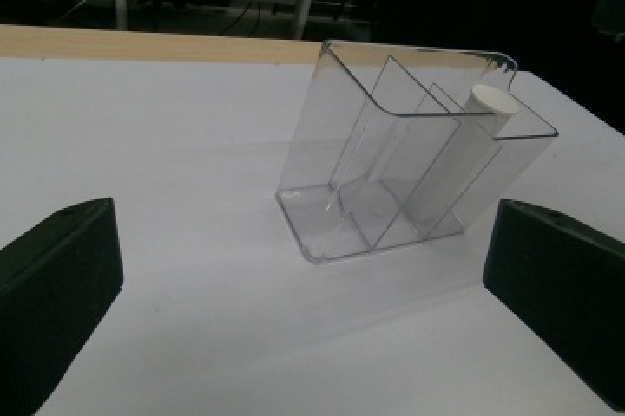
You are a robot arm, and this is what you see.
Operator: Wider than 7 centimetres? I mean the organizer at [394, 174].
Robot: yes
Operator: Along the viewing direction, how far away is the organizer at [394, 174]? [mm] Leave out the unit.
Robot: 173
